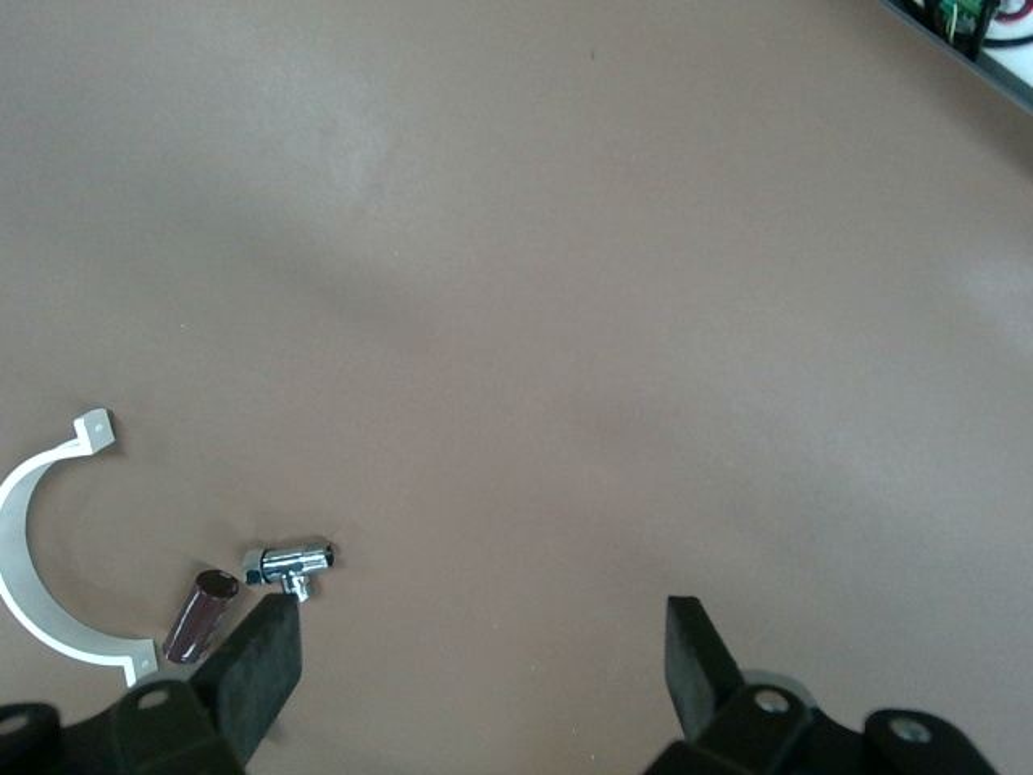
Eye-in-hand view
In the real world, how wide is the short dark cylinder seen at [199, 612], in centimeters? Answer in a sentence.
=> The real width of the short dark cylinder seen at [199, 612] is roughly 3 cm.
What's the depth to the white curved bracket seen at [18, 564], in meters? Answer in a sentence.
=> Seen from the camera, the white curved bracket seen at [18, 564] lies at a depth of 0.45 m.
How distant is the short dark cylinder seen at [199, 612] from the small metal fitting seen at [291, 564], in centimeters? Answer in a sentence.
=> The segment joining the small metal fitting seen at [291, 564] and the short dark cylinder seen at [199, 612] has a length of 7 cm.
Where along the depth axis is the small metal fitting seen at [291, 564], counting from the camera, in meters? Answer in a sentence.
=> The small metal fitting seen at [291, 564] has a depth from the camera of 0.43 m.
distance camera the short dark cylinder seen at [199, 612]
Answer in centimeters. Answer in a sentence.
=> The short dark cylinder seen at [199, 612] lies at roughly 43 cm from the camera.
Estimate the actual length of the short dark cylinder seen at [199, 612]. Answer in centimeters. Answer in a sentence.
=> At its longest, the short dark cylinder seen at [199, 612] measures roughly 7 cm.
